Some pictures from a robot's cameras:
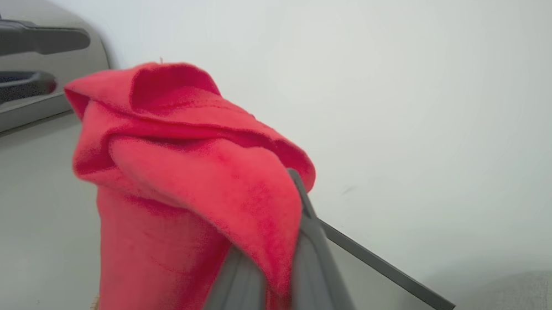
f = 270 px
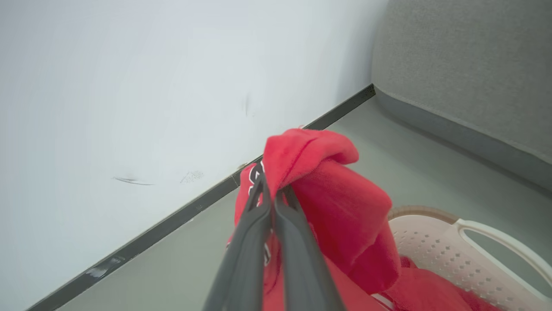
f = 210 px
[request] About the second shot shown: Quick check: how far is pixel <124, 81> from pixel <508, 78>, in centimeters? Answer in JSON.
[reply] {"result_cm": 54.2}
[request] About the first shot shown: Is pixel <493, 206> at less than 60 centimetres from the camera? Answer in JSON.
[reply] {"result": true}
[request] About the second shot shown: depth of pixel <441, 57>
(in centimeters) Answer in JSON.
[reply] {"result_cm": 33.7}
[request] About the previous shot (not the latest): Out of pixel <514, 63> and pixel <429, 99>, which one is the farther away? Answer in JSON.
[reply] {"result": "pixel <429, 99>"}
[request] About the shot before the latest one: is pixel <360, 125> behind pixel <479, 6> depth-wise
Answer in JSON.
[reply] {"result": true}
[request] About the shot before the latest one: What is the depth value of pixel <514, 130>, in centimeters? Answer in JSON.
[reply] {"result_cm": 38.6}
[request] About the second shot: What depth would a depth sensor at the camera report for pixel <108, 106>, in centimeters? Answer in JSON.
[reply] {"result_cm": 30.3}
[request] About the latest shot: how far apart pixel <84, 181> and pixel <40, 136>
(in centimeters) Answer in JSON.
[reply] {"result_cm": 9.5}
